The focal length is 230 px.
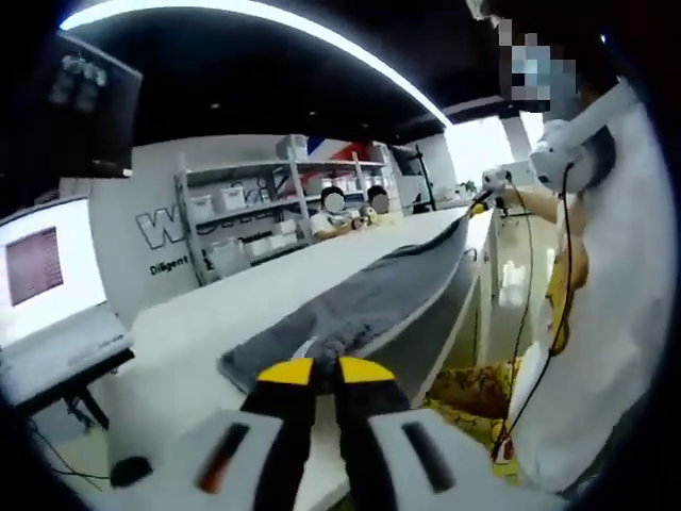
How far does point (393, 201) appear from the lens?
17.390 ft

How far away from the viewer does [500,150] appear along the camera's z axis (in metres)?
4.048

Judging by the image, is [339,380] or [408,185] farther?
[408,185]

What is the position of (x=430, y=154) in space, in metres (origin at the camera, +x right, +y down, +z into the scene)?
(2.660, -2.789, 5.359)

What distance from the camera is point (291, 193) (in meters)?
3.513

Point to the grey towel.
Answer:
(362, 303)

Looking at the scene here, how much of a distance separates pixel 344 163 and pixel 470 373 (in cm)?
387.9

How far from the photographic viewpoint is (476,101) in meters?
3.695

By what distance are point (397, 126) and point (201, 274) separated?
5239mm

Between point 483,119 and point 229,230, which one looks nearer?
point 229,230

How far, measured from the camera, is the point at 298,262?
3.458 feet

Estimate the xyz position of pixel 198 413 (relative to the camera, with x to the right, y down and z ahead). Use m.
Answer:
(-0.167, 0.194, 0.184)

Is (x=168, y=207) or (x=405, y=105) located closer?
(x=168, y=207)

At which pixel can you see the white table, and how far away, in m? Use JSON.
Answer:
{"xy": [213, 319], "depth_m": 0.517}

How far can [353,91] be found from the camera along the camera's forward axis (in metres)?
2.927

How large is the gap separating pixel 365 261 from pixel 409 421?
0.690 metres

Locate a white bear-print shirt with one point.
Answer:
[596, 319]

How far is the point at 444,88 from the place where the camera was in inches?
130.90

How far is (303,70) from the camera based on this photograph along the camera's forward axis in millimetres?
2136

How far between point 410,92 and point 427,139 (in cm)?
302.1
